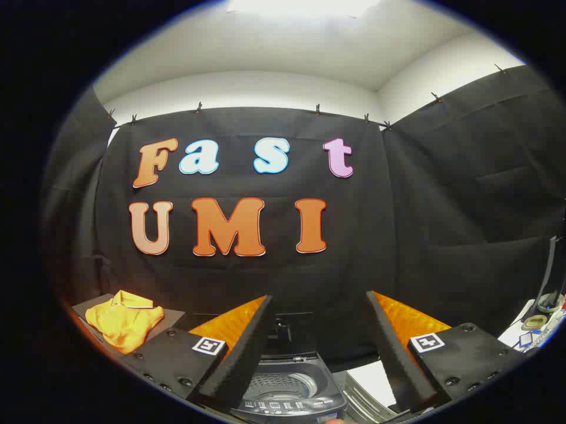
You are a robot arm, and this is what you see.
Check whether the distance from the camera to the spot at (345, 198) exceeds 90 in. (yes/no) No.
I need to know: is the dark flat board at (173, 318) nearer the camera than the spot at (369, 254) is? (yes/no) Yes.
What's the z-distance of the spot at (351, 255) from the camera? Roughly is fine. 40 in.
